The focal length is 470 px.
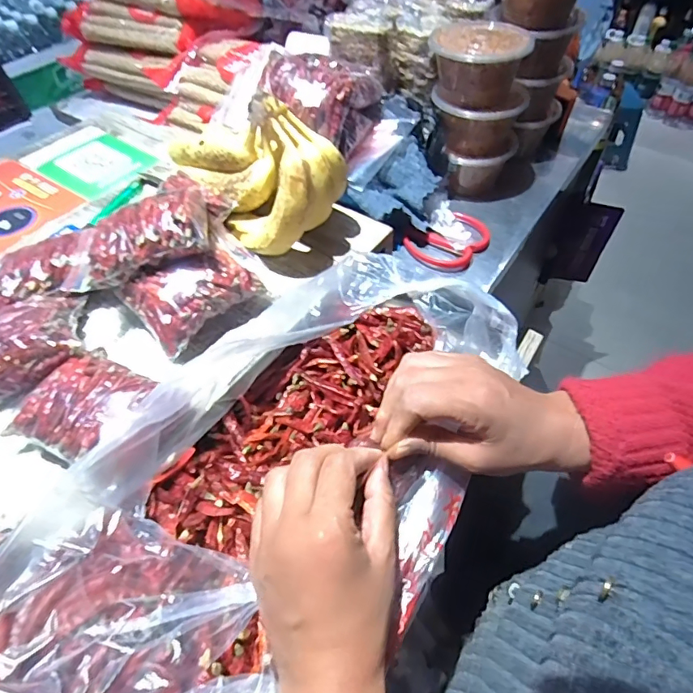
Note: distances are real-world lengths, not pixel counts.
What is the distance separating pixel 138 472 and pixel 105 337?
0.167 meters

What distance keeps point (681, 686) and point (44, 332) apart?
0.407m

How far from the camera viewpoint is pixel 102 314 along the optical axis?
43.8 cm

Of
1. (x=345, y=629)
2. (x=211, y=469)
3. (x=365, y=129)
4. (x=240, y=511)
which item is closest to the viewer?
(x=345, y=629)

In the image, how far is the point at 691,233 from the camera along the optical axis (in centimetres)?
166.3

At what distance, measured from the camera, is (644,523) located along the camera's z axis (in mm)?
234

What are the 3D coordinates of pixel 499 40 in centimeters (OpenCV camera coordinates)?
(16.7, -33.3, 49.3)

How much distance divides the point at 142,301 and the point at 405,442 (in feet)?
0.792

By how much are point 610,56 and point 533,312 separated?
1400 millimetres

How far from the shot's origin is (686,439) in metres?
0.307

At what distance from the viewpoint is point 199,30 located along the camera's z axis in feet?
2.310

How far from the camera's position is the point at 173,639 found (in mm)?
264

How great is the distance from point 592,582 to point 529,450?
0.089 metres

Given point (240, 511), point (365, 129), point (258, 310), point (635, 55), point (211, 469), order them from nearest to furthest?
point (240, 511) < point (211, 469) < point (258, 310) < point (365, 129) < point (635, 55)

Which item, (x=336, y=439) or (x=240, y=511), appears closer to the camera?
(x=240, y=511)

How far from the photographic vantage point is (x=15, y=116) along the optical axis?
1.408 m

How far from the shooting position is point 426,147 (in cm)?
55.0

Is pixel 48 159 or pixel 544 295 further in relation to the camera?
pixel 544 295

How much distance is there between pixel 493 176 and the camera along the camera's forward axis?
23.87 inches

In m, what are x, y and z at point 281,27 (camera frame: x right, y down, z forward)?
(-0.104, -0.517, 0.751)

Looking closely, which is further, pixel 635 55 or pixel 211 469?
pixel 635 55

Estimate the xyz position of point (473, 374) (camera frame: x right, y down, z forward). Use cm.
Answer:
(8.4, 1.8, 30.8)

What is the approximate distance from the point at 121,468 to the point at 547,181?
59.4 cm
